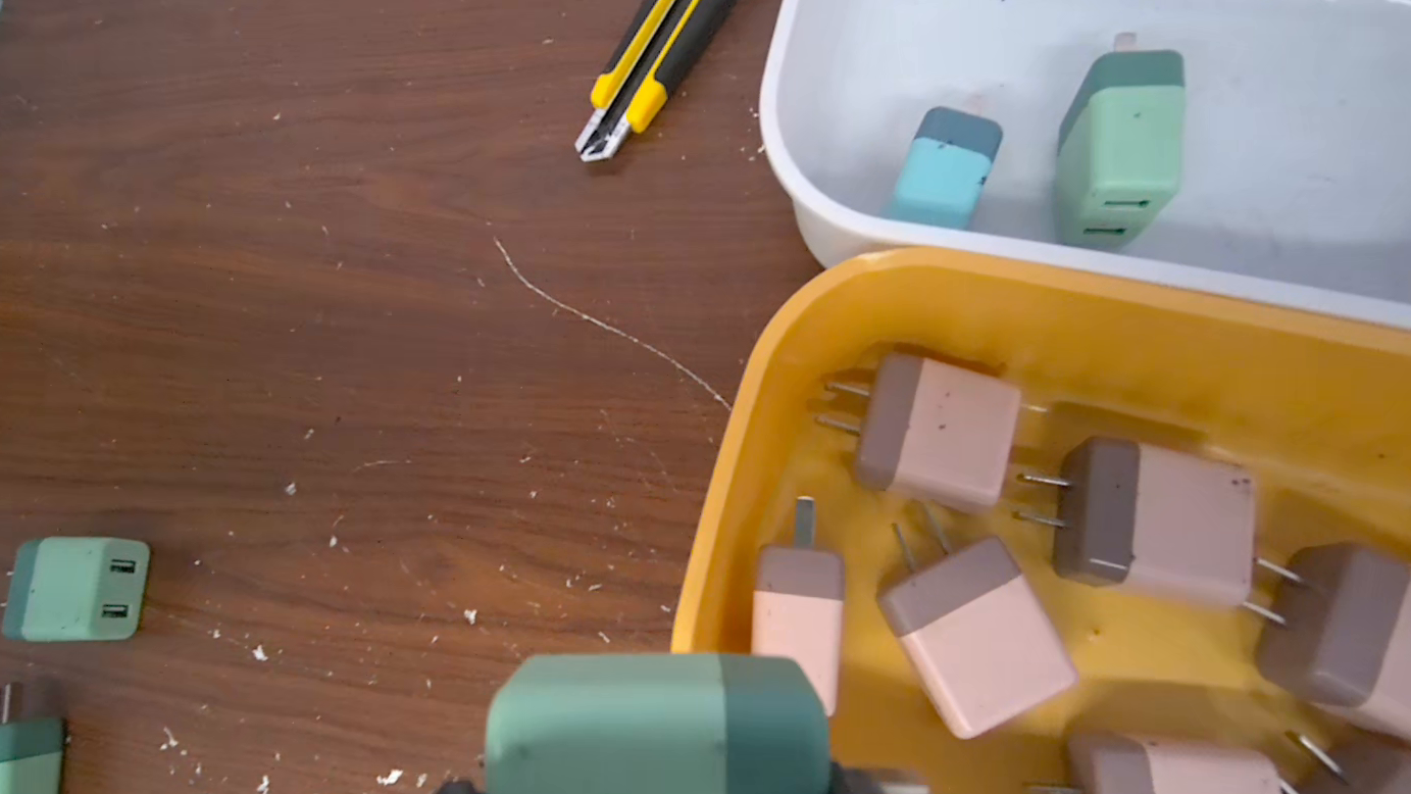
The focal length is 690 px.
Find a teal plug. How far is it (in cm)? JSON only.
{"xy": [957, 142], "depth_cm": 24.2}
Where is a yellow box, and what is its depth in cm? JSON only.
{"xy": [1406, 440], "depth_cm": 19.3}
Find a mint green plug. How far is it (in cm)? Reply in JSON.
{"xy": [80, 576], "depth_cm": 30.6}
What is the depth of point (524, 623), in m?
0.28
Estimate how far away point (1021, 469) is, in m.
0.24
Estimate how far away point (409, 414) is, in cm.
32.0
